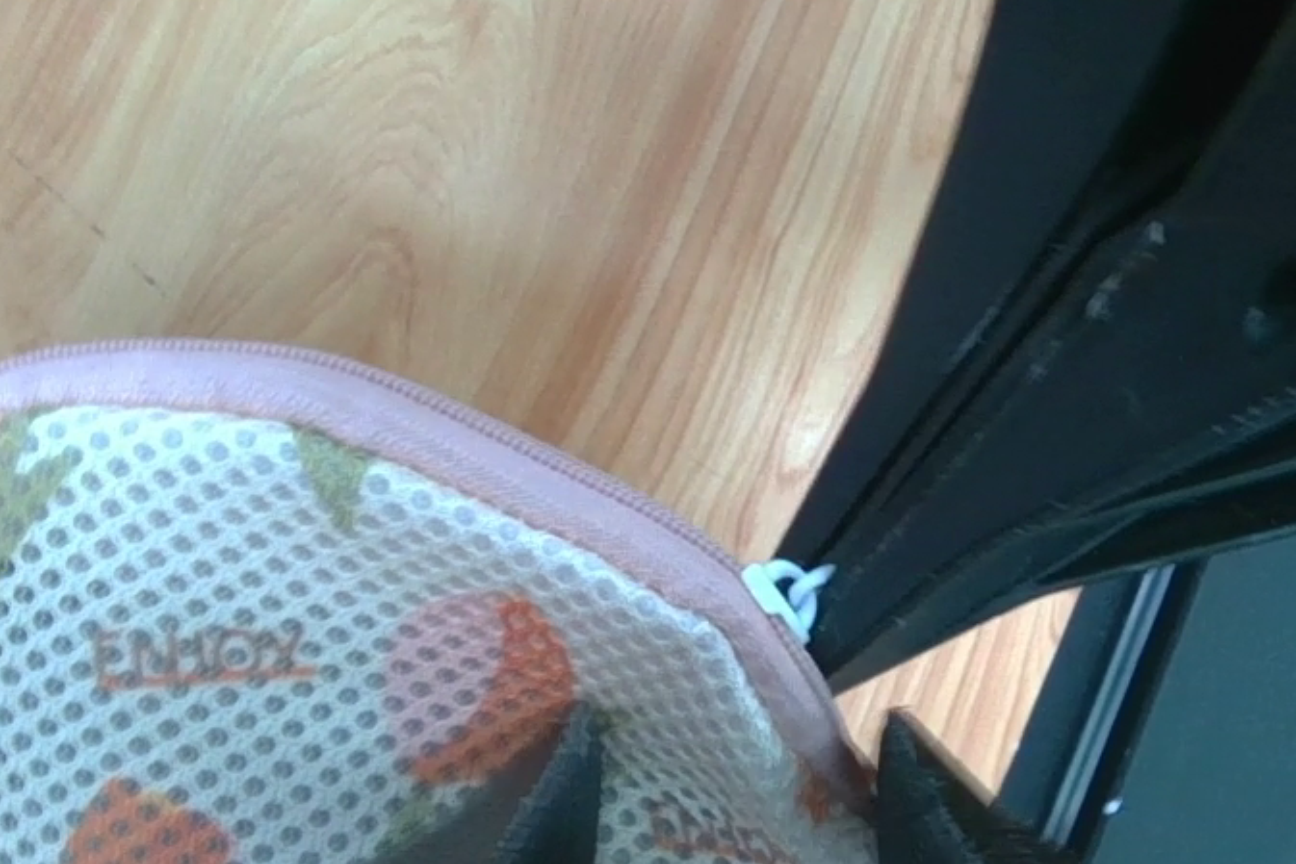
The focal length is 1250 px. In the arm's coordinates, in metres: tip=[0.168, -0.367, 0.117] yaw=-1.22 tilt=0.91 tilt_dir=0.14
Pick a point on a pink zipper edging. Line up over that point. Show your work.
Pink zipper edging: pixel (301, 385)
Where the gripper would land: (735, 743)
Offset right in the image ≈ -0.050 m
Offset up in the image ≈ 0.042 m
Image right, in the arm's axes = (cos(yaw), sin(yaw)) = (cos(-1.22), sin(-1.22)) = (0.344, -0.939)
Image up, in the arm's axes = (-sin(yaw), cos(yaw)) = (0.939, 0.344)
Move = offset right × image right + offset up × image up = -0.050 × (0.344, -0.939) + 0.042 × (0.939, 0.344) = (0.022, 0.061) m
Goal = tip + move = (0.168, -0.367) + (0.022, 0.061) = (0.190, -0.306) m
Length of the move = √(0.022² + 0.061²) = 0.065 m
Lined up before moving (within 0.02 m)? 0.065 ≥ 0.02, so no
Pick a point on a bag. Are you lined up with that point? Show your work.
Bag: pixel (137, 632)
Where the gripper would land: (735, 743)
Offset right in the image ≈ -0.067 m
Offset up in the image ≈ 0.014 m
Image right, in the arm's axes = (cos(yaw), sin(yaw)) = (cos(-1.22), sin(-1.22)) = (0.344, -0.939)
Image up, in the arm's axes = (-sin(yaw), cos(yaw)) = (0.939, 0.344)
Move = offset right × image right + offset up × image up = -0.067 × (0.344, -0.939) + 0.014 × (0.939, 0.344) = (-0.010, 0.068) m
Goal = tip + move = (0.168, -0.367) + (-0.010, 0.068) = (0.158, -0.299) m
Length of the move = √((-0.010)² + 0.068²) = 0.069 m
Lined up (within 0.02 m)? 0.069 ≥ 0.02, so no
